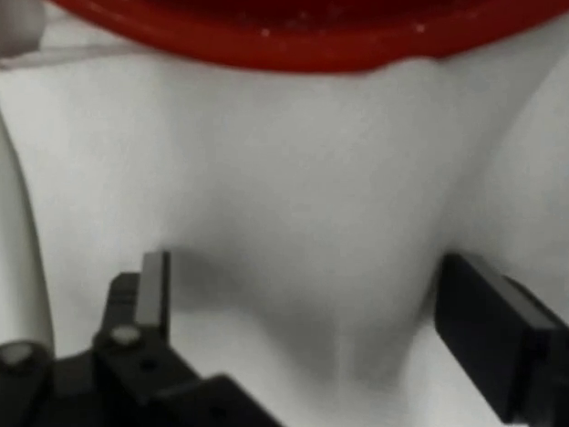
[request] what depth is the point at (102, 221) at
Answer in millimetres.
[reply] Around 160 millimetres.
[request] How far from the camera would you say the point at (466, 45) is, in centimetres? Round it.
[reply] Estimated at 11 centimetres.
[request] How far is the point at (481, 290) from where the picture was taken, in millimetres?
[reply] Its depth is about 156 millimetres.
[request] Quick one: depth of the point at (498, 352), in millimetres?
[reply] Somewhere near 148 millimetres.
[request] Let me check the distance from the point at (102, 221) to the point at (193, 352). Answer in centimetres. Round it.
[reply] About 4 centimetres, straight-line.
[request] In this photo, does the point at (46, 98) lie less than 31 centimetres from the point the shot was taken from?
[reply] Yes.
